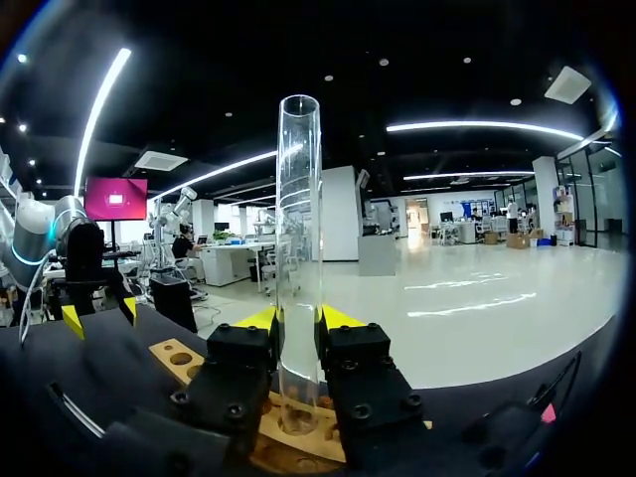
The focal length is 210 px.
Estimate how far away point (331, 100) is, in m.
2.476
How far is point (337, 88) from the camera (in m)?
2.231
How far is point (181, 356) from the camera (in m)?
0.146
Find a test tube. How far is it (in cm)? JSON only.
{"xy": [299, 168], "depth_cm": 10.4}
